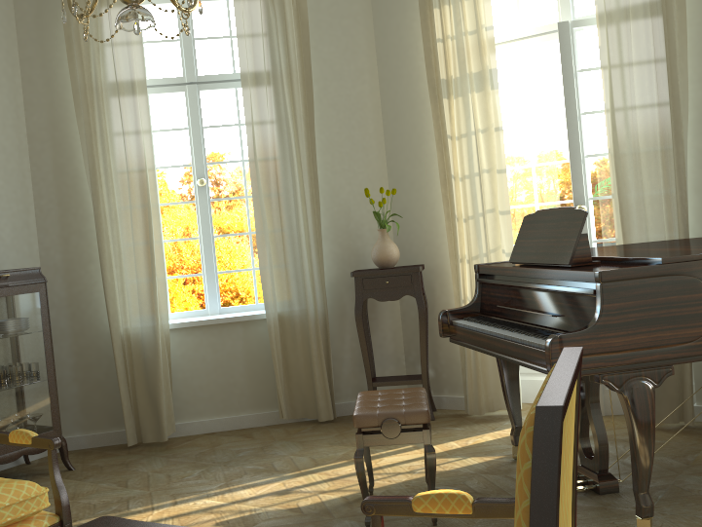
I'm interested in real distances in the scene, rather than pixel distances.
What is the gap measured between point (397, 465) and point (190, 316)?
7.65 feet

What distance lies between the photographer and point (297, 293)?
6.47 m

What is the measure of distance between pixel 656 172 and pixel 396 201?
196 cm

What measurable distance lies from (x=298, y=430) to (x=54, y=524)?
310 centimetres

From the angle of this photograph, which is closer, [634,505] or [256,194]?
[634,505]

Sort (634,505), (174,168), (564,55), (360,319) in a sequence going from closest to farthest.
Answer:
(634,505) < (564,55) < (360,319) < (174,168)

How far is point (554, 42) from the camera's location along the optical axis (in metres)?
6.30

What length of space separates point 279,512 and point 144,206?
2.63 meters

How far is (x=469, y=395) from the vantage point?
6.30 metres

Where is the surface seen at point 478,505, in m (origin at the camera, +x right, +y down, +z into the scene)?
(0.33, 0.62, 2.25)

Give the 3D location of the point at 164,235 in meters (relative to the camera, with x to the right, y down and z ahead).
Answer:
(-1.48, -0.22, 6.73)

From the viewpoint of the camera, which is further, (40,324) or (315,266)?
(315,266)

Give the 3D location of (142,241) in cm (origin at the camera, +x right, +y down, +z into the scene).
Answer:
(-151, -16, 617)

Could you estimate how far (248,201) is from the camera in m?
6.87

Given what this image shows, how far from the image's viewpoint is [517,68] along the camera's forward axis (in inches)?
254

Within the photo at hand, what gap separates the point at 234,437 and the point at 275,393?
1.70 ft

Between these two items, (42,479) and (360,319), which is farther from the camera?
(360,319)

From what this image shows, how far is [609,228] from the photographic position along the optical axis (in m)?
5.98

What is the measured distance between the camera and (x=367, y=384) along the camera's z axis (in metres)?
6.39

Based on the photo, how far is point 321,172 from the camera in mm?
6662

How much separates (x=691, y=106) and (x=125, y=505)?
420 centimetres

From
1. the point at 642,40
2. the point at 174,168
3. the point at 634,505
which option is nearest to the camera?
the point at 634,505

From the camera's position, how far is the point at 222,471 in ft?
17.6
